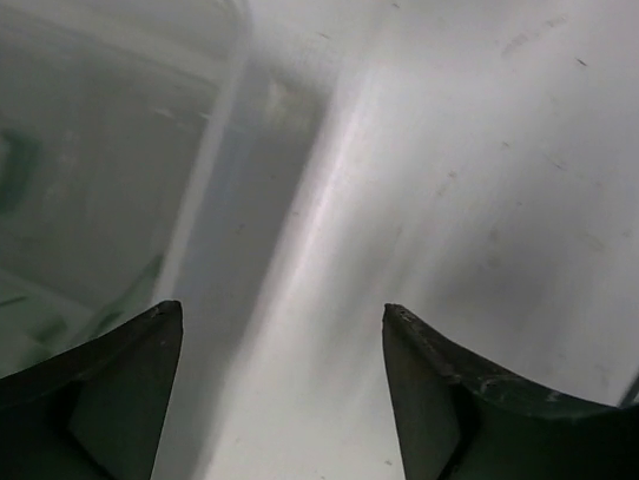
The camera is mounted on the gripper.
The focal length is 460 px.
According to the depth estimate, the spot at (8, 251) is 12.1 inches from the camera.
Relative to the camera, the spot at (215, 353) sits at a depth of 11.7 inches.
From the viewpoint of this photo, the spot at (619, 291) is 10.4 inches away.
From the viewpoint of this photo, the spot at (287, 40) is 10.6 inches away.
